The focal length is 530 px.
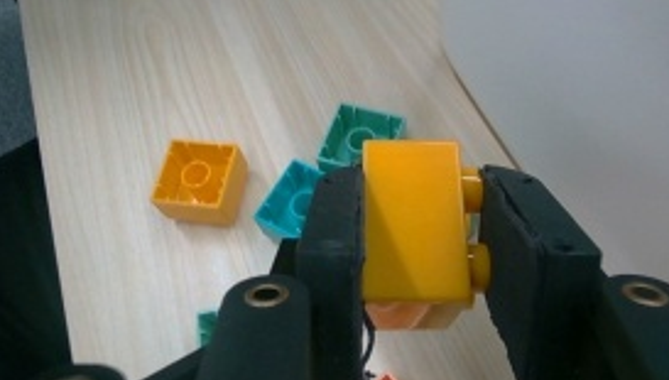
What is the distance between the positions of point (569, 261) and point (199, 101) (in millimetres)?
241

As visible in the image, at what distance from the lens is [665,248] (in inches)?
5.84

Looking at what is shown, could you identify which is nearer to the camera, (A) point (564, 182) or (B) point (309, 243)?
(B) point (309, 243)

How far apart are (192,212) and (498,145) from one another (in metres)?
0.143

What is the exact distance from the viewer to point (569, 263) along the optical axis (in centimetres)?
7.2

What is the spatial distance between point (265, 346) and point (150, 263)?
0.197 m

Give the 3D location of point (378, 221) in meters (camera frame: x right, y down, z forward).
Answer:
(0.009, 0.006, 0.103)

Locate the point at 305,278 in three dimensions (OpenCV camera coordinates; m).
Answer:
(-0.004, 0.012, 0.075)

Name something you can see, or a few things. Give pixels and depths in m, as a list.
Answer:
- yellow block (412,216): 0.103 m
- bin (653,126): 0.129 m

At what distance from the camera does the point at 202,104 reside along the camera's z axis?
0.926 ft

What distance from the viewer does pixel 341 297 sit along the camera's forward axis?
7.5cm

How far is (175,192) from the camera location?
0.798 ft

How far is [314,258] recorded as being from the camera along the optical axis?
74 millimetres

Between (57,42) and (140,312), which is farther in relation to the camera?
(57,42)

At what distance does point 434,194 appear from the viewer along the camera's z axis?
0.347 ft

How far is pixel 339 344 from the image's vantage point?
0.253ft

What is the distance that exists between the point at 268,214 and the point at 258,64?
100 millimetres

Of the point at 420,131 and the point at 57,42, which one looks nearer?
the point at 420,131
